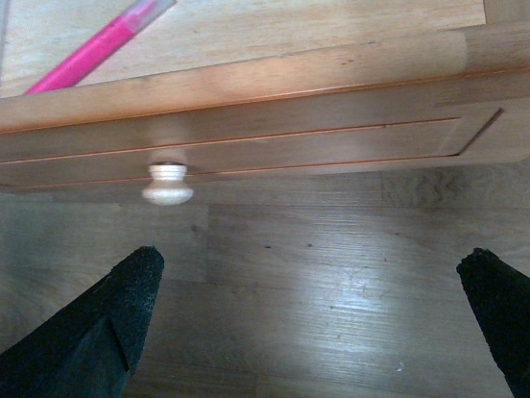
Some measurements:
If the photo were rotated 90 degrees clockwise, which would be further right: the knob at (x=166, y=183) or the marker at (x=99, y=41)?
the marker
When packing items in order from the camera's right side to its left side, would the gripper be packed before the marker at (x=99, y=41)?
yes
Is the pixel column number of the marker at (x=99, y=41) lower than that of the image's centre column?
yes
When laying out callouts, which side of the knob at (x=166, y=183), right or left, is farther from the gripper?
left
